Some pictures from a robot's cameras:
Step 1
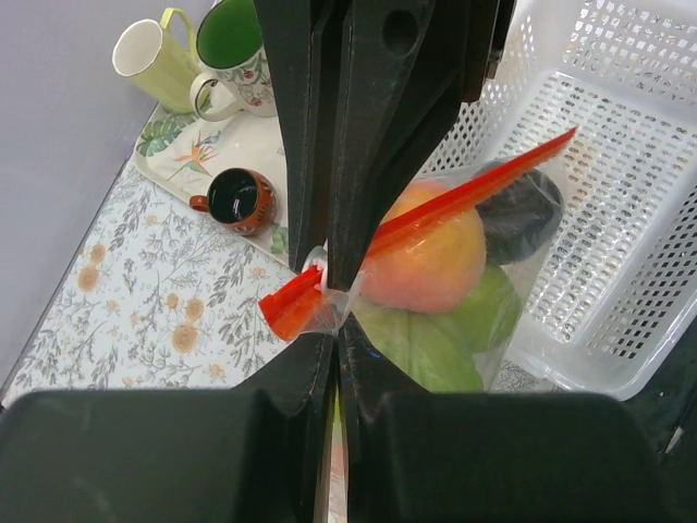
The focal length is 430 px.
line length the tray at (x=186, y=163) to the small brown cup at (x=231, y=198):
125 mm.
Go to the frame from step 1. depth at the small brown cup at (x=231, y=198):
556 mm.
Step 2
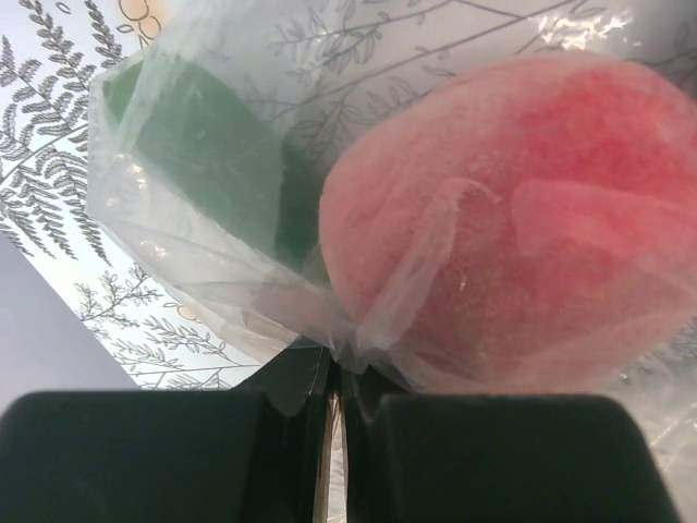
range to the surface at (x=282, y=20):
112 mm.
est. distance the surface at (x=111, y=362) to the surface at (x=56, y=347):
37 mm.
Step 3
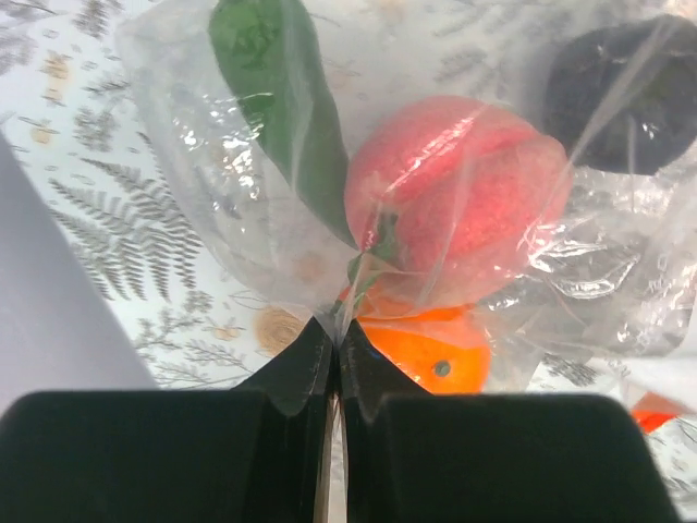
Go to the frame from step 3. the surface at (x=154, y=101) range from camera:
229 mm.
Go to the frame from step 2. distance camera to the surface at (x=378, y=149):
102 mm.
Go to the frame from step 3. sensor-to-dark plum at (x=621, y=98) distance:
178 mm.
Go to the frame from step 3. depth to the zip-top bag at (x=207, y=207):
253 mm.
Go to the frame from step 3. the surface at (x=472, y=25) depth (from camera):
191 mm.
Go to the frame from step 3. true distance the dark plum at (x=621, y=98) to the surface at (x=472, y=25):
71 mm.
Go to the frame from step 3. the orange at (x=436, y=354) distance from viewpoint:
180 mm.
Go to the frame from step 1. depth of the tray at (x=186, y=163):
625 mm.
